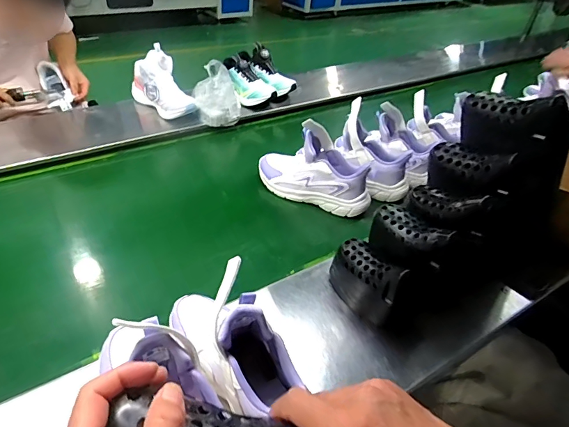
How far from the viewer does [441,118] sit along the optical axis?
111.3 cm

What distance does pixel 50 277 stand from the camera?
604mm

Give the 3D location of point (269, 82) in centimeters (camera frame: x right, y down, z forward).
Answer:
(-4.7, -38.4, 115.9)

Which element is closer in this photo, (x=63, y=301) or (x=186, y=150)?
(x=63, y=301)

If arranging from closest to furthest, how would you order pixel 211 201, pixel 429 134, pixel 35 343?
pixel 35 343, pixel 211 201, pixel 429 134

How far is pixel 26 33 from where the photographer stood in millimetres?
1050

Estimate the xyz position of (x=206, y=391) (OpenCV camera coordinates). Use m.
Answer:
(-0.078, 0.175, 0.382)

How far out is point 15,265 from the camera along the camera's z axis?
0.621m

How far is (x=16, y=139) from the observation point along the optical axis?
1.169 metres

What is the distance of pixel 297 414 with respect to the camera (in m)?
0.256

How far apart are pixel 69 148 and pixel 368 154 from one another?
1.080m

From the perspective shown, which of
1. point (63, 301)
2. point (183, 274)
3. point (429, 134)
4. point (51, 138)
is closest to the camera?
point (63, 301)

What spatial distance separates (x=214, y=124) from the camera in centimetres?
103.4

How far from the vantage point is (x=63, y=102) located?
3.792ft

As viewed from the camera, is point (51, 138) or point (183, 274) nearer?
point (183, 274)

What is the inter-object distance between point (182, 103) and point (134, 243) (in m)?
0.473

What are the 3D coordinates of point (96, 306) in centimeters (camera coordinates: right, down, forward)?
(-29.0, 14.3, 58.3)

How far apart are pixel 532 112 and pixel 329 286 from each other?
15.20 inches

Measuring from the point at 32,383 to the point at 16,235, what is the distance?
323mm

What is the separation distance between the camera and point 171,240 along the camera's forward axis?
2.366ft

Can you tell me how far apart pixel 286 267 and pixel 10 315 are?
0.435 metres

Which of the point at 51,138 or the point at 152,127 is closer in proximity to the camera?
the point at 152,127

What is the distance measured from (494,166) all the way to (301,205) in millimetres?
374
